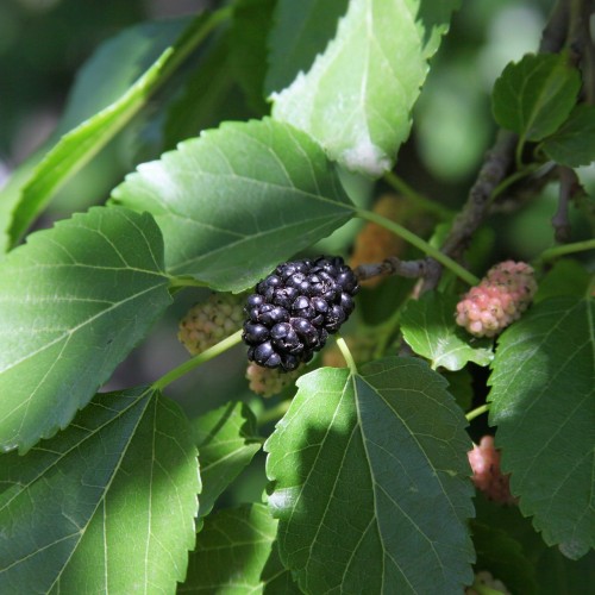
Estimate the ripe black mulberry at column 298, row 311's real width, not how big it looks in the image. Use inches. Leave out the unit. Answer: 0.6
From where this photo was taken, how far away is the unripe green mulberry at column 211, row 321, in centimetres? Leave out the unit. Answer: 29.2
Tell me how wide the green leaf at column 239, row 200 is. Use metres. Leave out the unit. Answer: 0.034
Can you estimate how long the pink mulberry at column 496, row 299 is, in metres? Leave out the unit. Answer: 0.017
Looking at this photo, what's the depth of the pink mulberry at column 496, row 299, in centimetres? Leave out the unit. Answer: 28.0
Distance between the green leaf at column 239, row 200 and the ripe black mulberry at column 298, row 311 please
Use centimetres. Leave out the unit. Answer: 4.2
